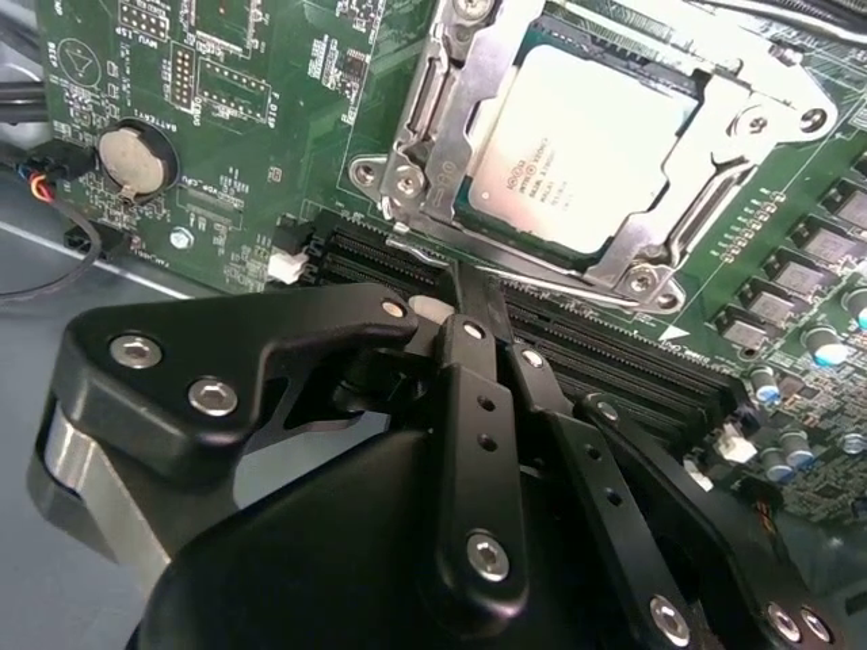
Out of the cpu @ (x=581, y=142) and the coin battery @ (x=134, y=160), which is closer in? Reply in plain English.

Looking at the cpu @ (x=581, y=142) and the coin battery @ (x=134, y=160), the camera sits closer to the cpu.

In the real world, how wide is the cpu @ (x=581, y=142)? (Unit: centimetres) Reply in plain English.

To fit around the cpu @ (x=581, y=142), the fingers should spread 4.5 cm.

